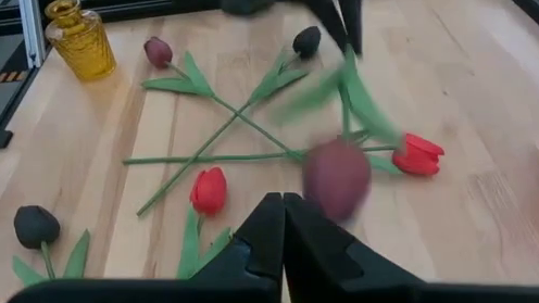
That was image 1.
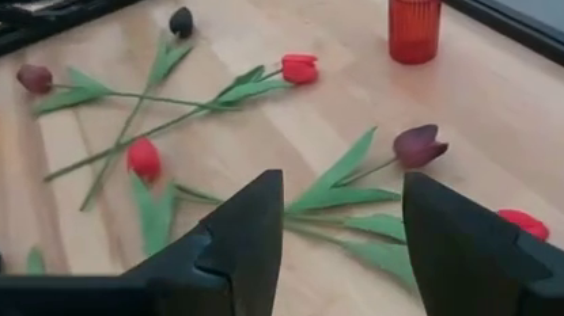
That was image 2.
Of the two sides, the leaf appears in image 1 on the left.
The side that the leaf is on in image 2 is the right.
